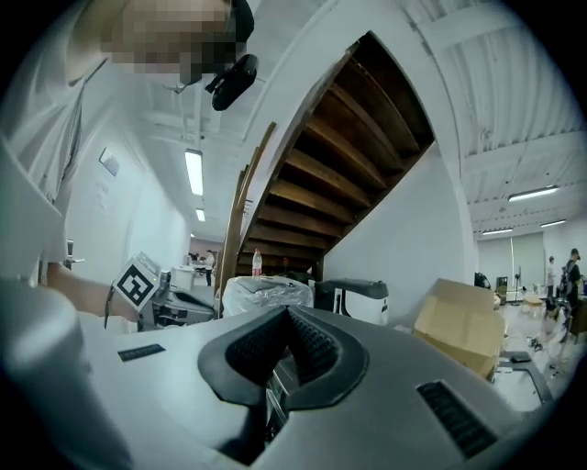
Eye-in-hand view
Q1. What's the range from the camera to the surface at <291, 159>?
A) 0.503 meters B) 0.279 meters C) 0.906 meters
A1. C) 0.906 meters

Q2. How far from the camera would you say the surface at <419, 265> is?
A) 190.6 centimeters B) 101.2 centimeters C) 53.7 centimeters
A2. B) 101.2 centimeters

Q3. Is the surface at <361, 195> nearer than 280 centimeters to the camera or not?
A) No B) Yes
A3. B) Yes

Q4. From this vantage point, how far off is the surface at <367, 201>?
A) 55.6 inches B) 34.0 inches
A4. A) 55.6 inches

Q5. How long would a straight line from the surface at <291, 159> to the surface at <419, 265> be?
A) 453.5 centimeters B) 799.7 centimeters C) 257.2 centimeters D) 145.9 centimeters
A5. D) 145.9 centimeters

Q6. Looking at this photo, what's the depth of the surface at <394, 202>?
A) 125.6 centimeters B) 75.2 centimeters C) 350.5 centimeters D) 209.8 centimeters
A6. A) 125.6 centimeters

